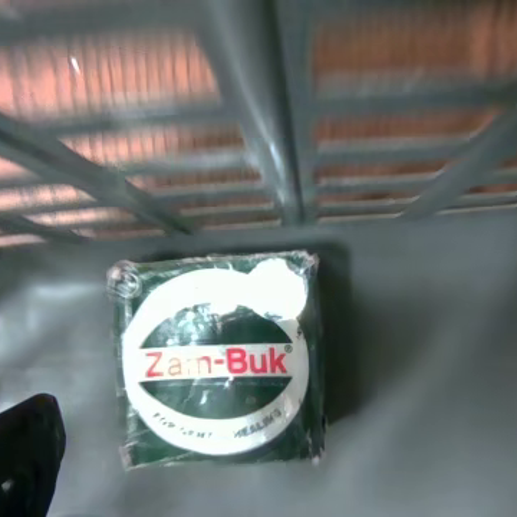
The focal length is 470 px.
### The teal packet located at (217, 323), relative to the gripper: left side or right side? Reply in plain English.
Measured against the claw, the teal packet located at (217, 323) lies left.

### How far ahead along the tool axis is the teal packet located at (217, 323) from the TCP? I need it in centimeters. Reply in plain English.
The axial distance from the jaws to the teal packet located at (217, 323) is 4.5 cm.

